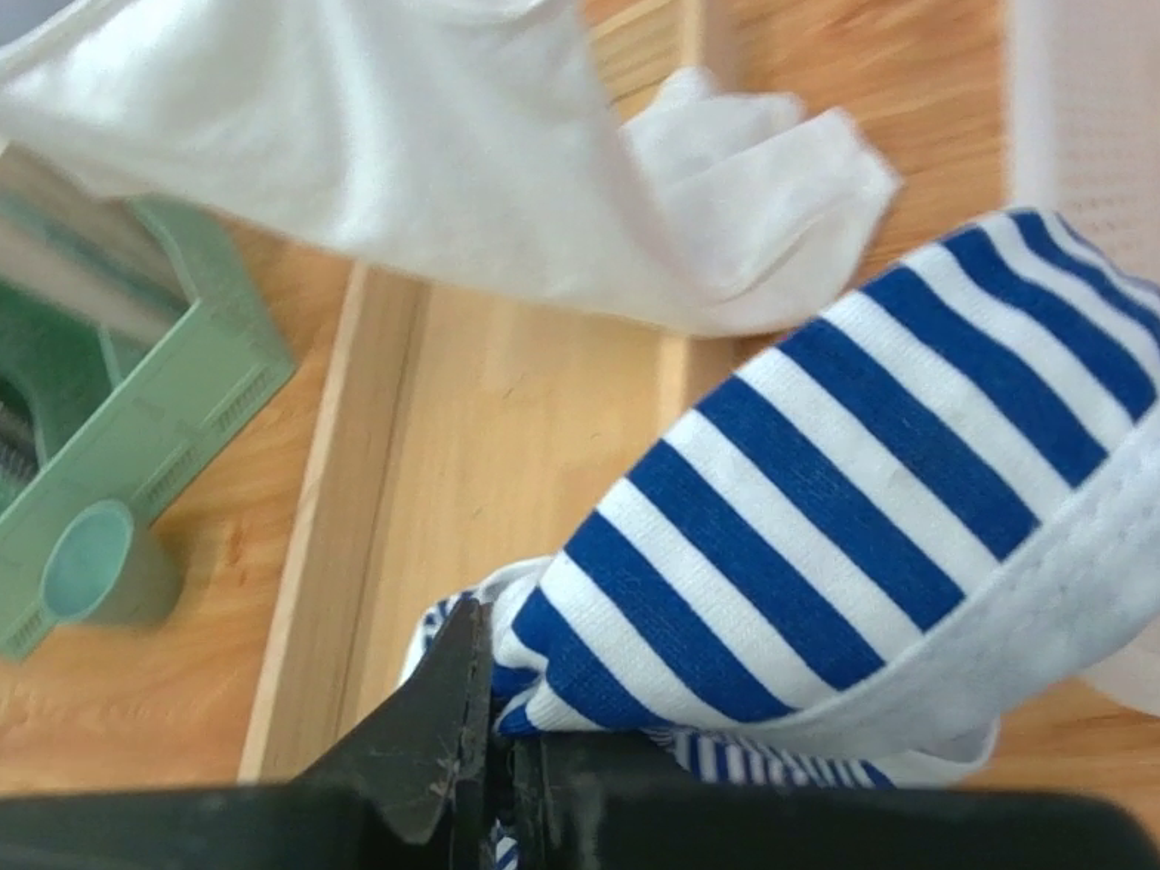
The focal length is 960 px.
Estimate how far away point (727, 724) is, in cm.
8.5
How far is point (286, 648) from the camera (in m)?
0.50
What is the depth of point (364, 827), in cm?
3.9
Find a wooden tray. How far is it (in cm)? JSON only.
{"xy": [497, 397], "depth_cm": 54.4}
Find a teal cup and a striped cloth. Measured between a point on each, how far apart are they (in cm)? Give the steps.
Teal cup: pixel (95, 549), depth ≈ 66.6 cm
Striped cloth: pixel (971, 475), depth ≈ 8.1 cm
Difference in the image plane ≈ 33.3 cm
Depth difference = 66.6 - 8.1 = 58.5 cm
Straight-line distance = sqrt(difference in the image plane^2 + depth difference^2) = sqrt(33.3^2 + 58.5^2) = 67.3 cm
